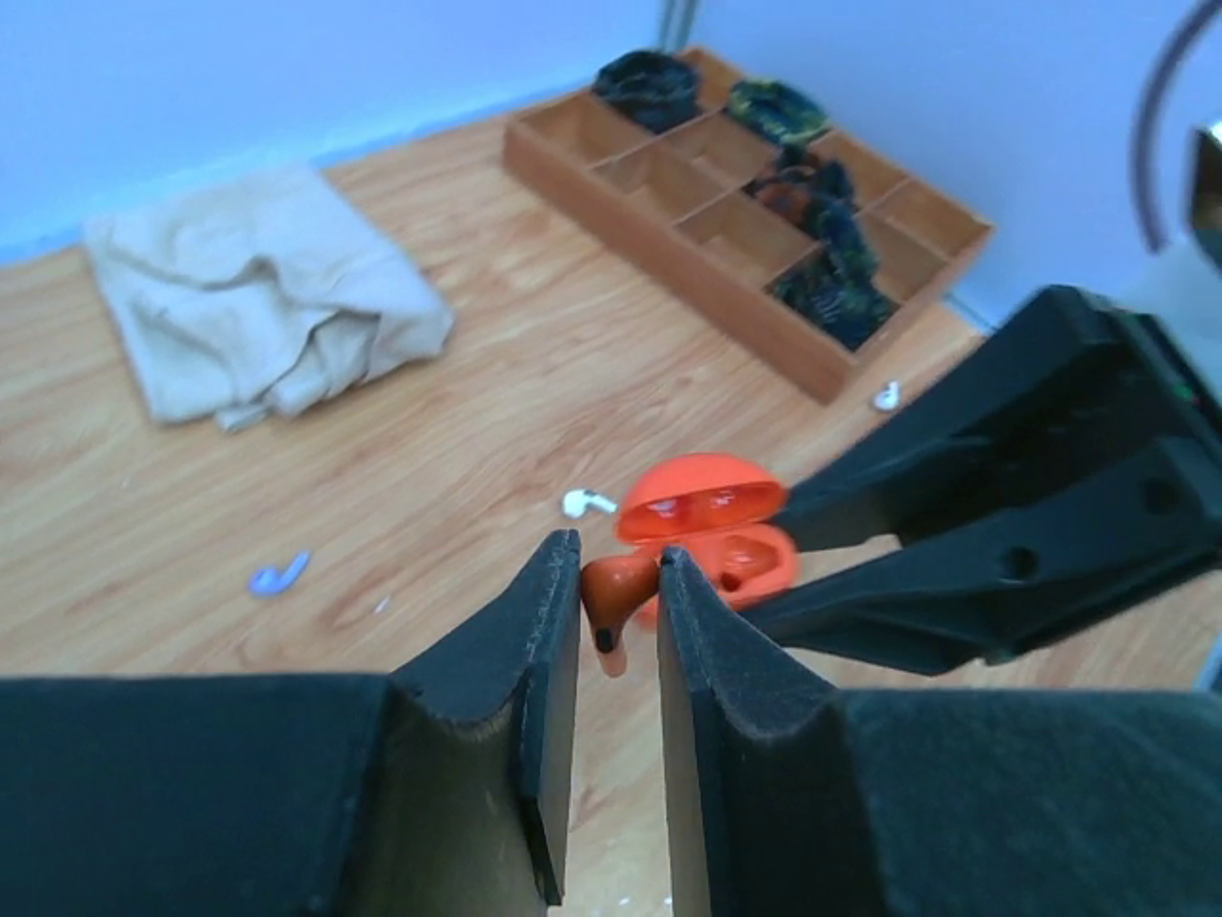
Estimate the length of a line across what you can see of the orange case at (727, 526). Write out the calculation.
Physical span ≈ 4.8 cm
Opposite edges: (642, 476), (796, 567)
Apparent span = sqrt((796 - 642)^2 + (567 - 476)^2) = 179 px
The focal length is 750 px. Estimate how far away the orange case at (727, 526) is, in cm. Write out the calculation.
Distance = focal length * physical span / apparent span = 750 * 4.8 / 179 = 20.1 cm
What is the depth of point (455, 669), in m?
0.083
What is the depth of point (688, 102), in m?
0.642
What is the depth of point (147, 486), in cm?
41.5
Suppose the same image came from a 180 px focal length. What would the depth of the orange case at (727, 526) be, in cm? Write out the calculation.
Distance = focal length * physical span / apparent span = 180 * 4.8 / 179 = 4.8 cm
